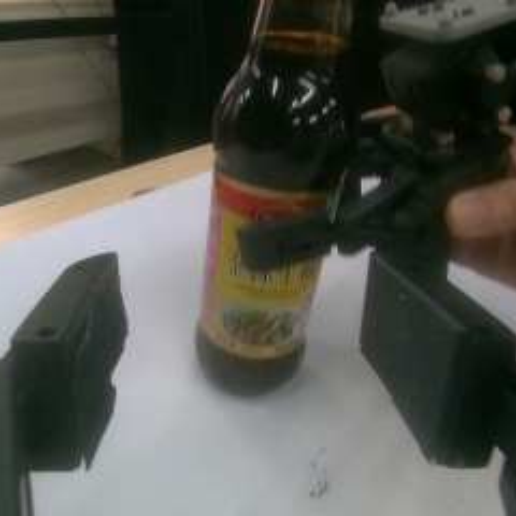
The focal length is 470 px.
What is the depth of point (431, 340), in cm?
7.7
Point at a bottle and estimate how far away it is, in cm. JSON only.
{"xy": [284, 117], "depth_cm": 18.6}
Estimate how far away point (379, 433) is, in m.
0.258
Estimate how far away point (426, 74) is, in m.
0.189
